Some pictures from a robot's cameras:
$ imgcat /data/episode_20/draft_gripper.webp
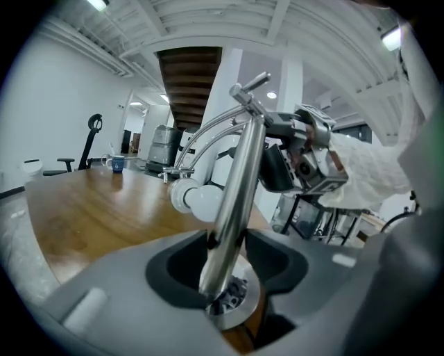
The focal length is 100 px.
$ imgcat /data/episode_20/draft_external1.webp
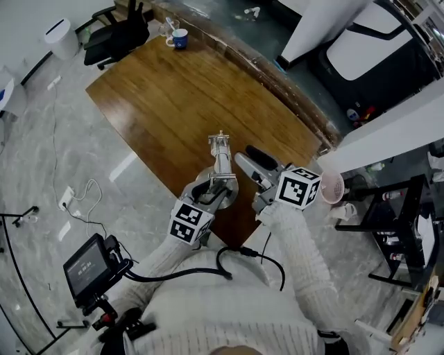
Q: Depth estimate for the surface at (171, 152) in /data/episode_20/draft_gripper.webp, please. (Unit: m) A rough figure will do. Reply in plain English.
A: I'd estimate 2.0 metres.
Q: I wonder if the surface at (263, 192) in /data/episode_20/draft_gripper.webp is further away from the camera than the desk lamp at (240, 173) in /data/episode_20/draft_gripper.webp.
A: yep
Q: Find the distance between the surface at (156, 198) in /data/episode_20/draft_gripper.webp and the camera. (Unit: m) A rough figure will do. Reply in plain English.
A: It's roughly 0.4 metres from the lens.
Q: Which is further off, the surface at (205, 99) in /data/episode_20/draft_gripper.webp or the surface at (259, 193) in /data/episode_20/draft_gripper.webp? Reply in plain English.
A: The surface at (205, 99) in /data/episode_20/draft_gripper.webp sits farther back.
